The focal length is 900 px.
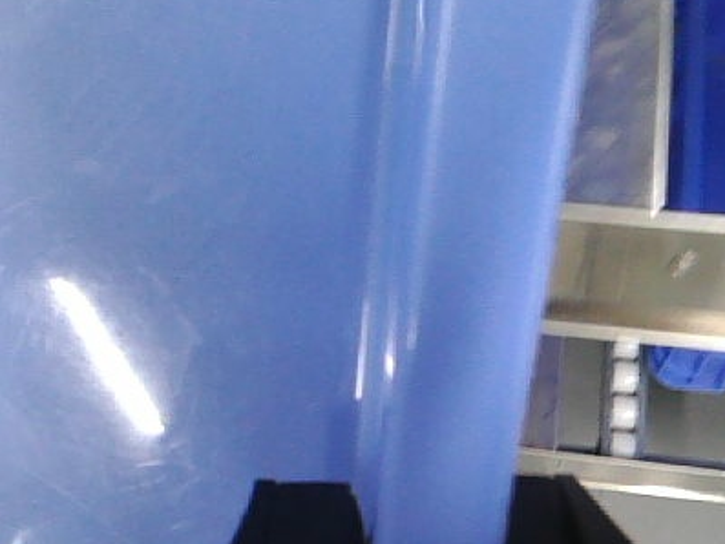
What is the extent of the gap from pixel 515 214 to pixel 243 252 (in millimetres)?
106

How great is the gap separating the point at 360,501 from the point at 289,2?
128mm

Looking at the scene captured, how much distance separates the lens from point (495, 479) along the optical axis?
0.313 ft

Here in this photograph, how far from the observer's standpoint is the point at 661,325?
334 mm

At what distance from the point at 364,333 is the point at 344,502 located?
0.084 meters

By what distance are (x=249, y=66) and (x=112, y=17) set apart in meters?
0.035

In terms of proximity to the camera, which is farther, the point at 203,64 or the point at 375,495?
the point at 203,64

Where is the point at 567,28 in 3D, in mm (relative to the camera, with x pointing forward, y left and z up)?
(94, -21, 25)

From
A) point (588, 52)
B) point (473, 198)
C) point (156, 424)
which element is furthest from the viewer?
point (588, 52)

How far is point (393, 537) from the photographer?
93 millimetres

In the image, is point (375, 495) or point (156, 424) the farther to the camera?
point (156, 424)

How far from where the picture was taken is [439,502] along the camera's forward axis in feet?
0.307

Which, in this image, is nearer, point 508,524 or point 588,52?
point 508,524

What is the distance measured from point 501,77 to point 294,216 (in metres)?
0.103

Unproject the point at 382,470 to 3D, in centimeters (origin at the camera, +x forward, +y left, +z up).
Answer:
(10.0, -0.2, -2.2)

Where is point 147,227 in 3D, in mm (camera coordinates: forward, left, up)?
(200, 47, 10)

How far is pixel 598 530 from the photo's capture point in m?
0.094

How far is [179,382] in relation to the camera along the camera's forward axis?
0.192 meters

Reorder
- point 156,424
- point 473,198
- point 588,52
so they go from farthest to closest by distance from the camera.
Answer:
point 588,52
point 156,424
point 473,198

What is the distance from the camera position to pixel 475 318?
99mm

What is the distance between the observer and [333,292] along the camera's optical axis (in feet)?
0.631

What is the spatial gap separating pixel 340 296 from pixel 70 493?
0.232 feet

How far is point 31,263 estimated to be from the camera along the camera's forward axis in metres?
0.204
